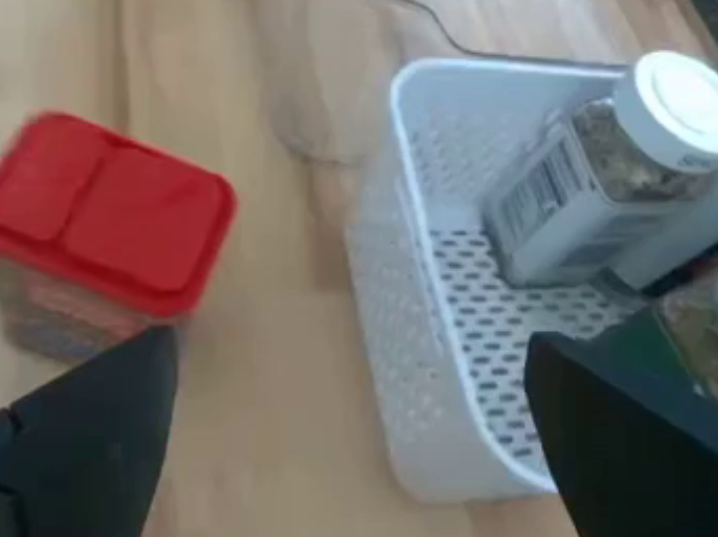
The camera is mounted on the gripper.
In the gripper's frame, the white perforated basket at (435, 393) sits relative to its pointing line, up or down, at 0.059 m down.
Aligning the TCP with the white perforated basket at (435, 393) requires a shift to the right.
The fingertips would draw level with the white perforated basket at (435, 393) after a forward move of 0.077 m.
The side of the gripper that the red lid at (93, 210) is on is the left.
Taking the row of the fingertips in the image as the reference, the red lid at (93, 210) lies above it.
